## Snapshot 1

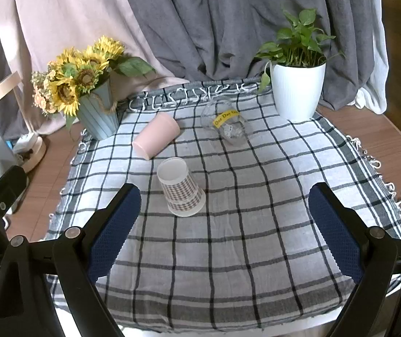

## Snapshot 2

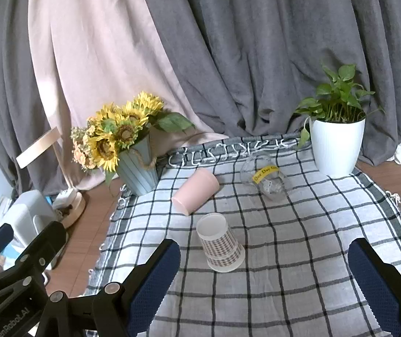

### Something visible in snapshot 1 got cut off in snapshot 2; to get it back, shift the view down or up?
Down.

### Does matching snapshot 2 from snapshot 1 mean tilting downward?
No.

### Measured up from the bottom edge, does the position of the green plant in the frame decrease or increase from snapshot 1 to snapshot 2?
Decrease.

